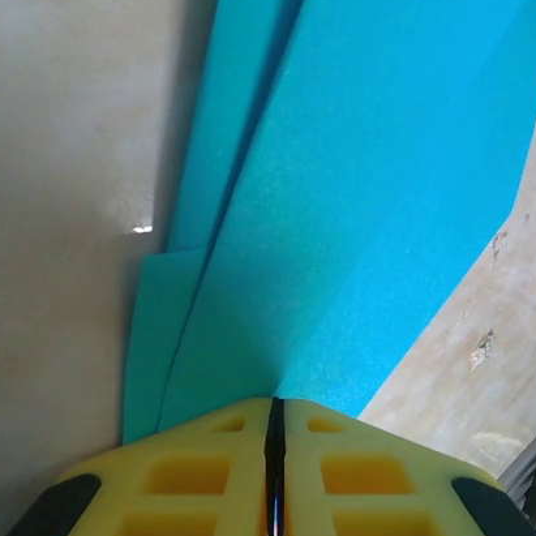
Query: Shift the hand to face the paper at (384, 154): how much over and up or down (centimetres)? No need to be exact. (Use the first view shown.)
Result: right 2 cm, then up 5 cm
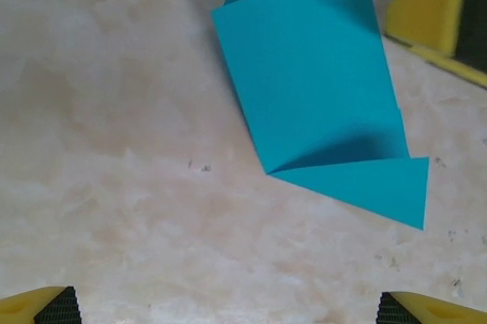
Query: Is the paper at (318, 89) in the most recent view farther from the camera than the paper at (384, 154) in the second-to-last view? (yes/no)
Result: yes
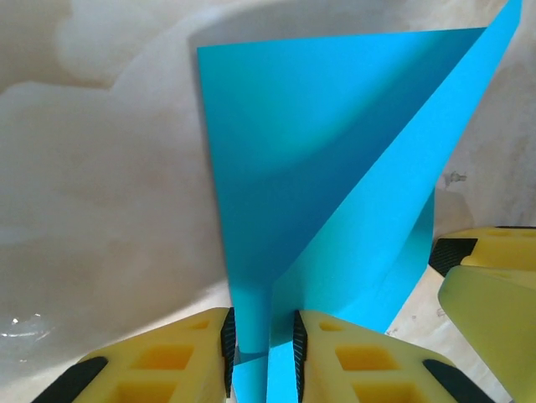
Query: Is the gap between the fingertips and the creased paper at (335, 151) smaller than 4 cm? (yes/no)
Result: no
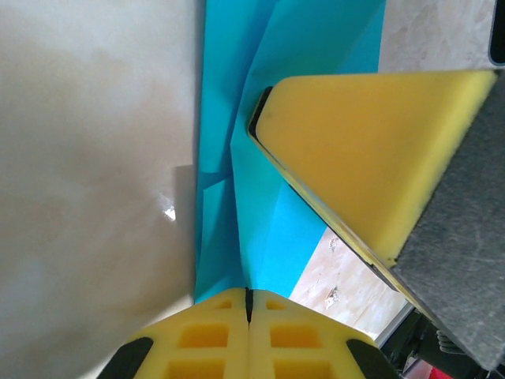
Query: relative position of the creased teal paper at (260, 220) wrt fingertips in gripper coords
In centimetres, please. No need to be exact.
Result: right 0 cm, then up 2 cm, then forward 2 cm
